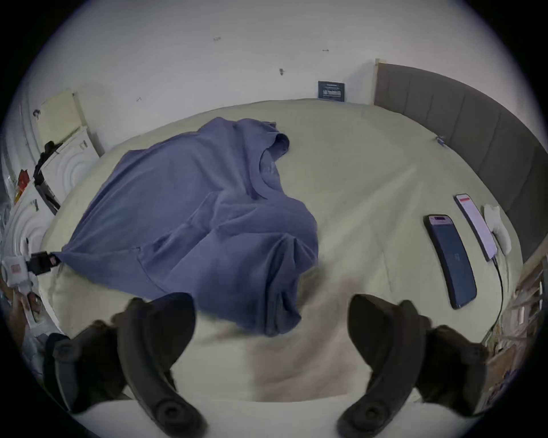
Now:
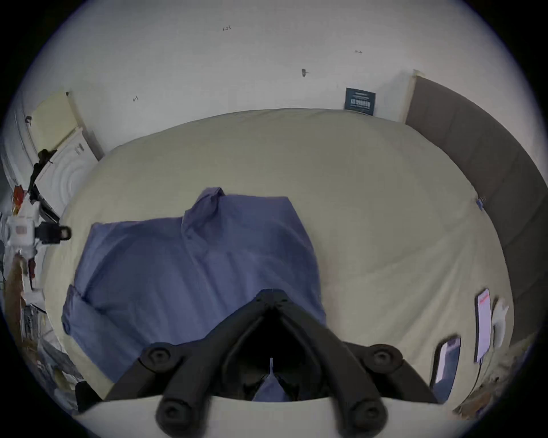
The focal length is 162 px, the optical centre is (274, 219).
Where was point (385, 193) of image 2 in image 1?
[340, 129]
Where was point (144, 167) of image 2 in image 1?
[150, 144]
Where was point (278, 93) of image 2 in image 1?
[260, 89]
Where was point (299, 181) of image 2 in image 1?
hidden
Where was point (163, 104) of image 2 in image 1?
[163, 103]
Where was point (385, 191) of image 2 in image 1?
[341, 129]
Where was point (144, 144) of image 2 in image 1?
[146, 135]
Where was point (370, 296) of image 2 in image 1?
[331, 170]
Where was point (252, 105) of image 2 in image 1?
[239, 100]
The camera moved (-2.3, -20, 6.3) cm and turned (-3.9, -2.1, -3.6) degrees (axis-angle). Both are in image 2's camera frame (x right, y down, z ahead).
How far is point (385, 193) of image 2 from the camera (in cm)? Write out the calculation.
In image 1: (340, 129)
Lens distortion: too large to triangulate
Estimated depth ≈ 28.5 cm
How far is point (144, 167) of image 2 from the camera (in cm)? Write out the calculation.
In image 1: (150, 144)
Lens distortion: too large to triangulate
Estimated depth ≈ 43.3 cm
